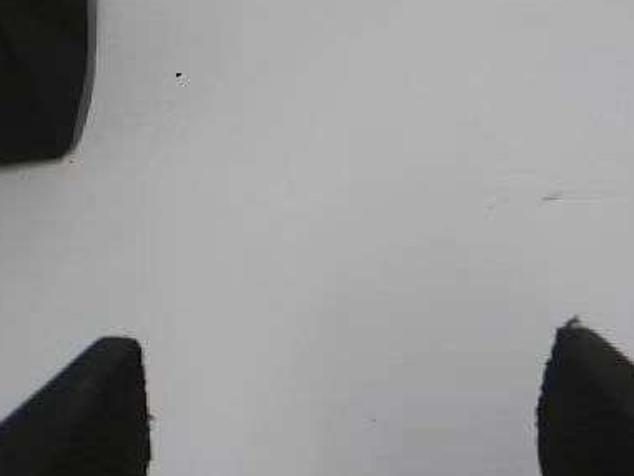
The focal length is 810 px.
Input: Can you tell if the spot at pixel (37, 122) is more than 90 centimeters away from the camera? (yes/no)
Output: No.
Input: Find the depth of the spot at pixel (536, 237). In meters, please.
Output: Approximately 0.37 meters.
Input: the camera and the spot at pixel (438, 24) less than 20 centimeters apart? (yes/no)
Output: No.
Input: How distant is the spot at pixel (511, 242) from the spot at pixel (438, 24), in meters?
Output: Approximately 0.15 meters.
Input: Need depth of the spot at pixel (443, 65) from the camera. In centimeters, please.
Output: Approximately 44 centimeters.
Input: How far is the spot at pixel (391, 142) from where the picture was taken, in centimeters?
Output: Approximately 41 centimeters.
